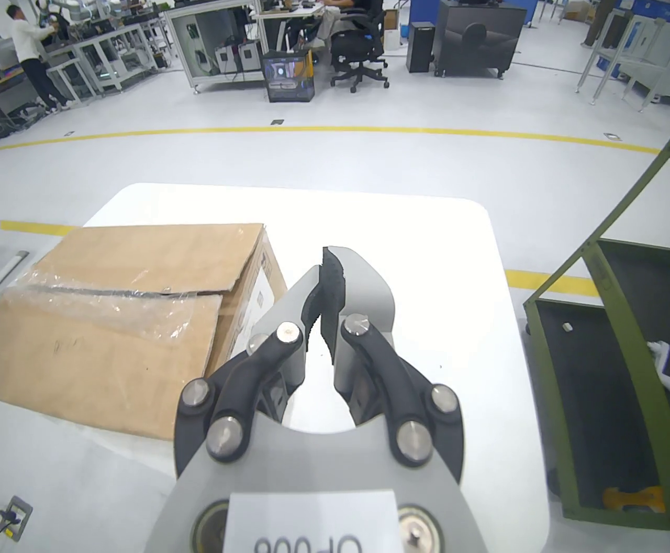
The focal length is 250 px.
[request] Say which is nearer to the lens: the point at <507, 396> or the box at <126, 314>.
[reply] The box at <126, 314>.
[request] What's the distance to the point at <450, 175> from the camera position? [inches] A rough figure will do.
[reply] Approx. 65 inches.
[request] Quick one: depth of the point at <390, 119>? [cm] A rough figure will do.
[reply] Approx. 221 centimeters.
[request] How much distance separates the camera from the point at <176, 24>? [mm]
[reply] Approx. 2635 millimeters.
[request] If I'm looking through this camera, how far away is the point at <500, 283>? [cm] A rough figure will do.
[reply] Approx. 43 centimeters.
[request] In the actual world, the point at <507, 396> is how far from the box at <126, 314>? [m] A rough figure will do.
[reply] Approx. 0.48 meters.
